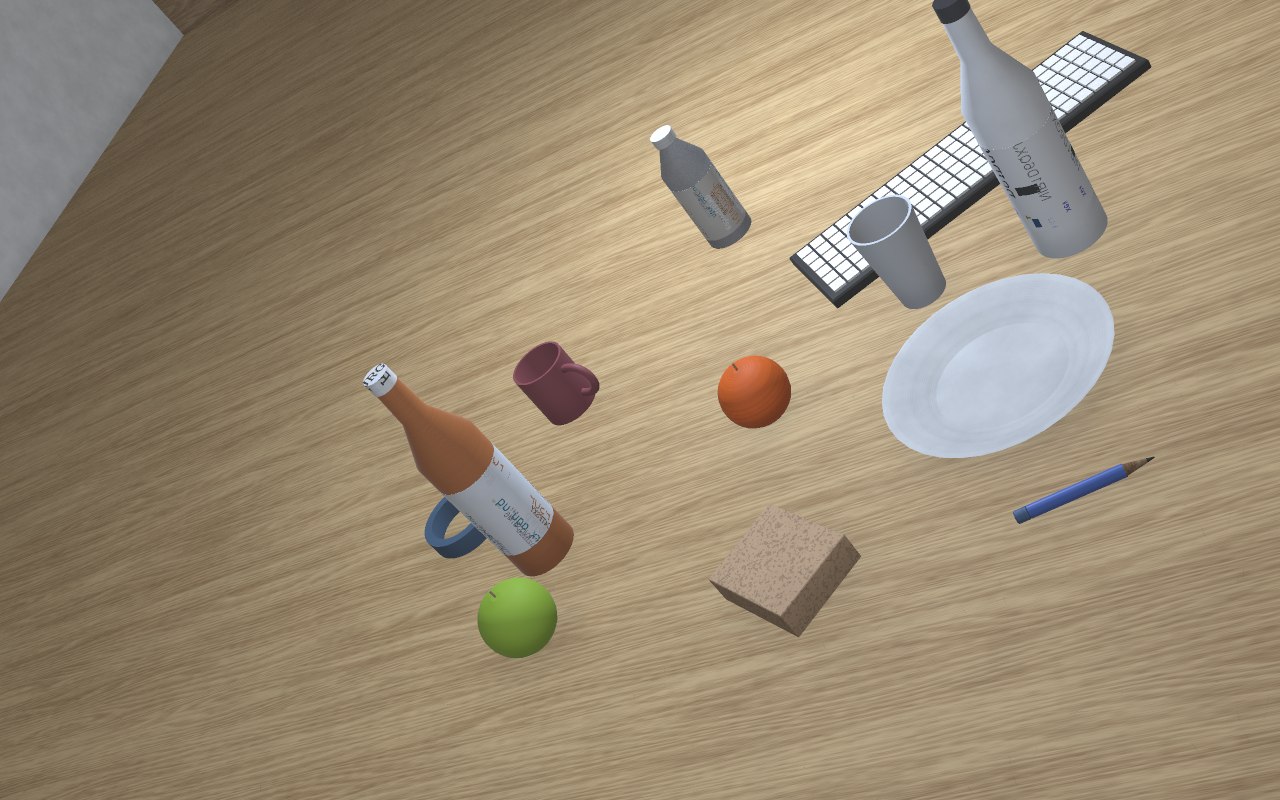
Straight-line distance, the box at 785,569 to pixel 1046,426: 0.27m.
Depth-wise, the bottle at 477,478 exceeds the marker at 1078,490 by 0.28m.
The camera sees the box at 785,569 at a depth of 1.31m.
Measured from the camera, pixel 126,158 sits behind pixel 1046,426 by 2.62m.
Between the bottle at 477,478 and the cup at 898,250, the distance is 0.50m.
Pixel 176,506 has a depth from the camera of 2.22m.
